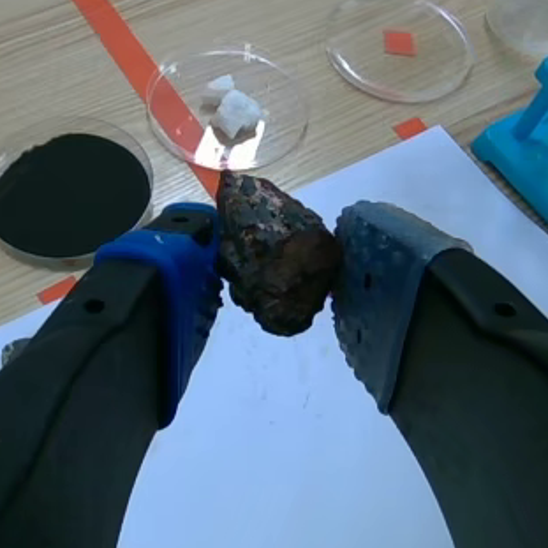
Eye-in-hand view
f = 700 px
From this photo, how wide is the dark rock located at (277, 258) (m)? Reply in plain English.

The real-world width of the dark rock located at (277, 258) is close to 0.026 meters.

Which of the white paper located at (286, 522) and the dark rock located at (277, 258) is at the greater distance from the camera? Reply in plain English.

In terms of distance to the camera, between the white paper located at (286, 522) and the dark rock located at (277, 258) the larger belongs to the white paper.

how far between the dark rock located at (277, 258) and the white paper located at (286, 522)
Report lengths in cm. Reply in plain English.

The dark rock located at (277, 258) and the white paper located at (286, 522) are 18.1 centimeters apart.

